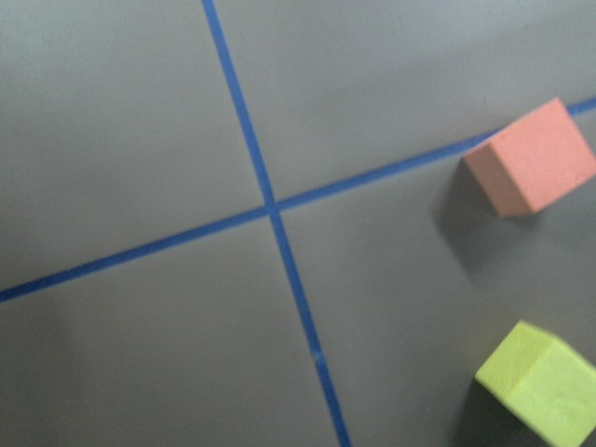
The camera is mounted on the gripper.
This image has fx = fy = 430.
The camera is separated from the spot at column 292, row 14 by 38 centimetres.
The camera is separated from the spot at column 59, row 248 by 38 centimetres.
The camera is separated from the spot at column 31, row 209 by 39 centimetres.
